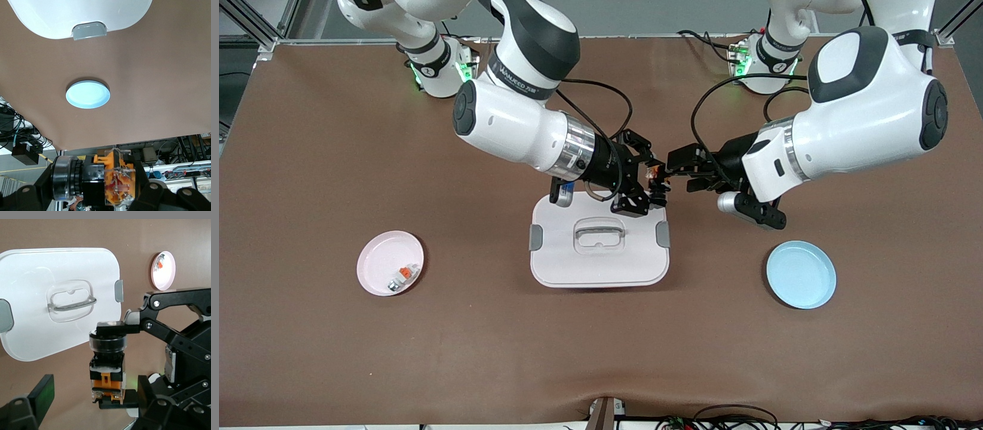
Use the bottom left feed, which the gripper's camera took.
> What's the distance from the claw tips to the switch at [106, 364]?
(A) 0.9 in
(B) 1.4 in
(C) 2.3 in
(A) 0.9 in
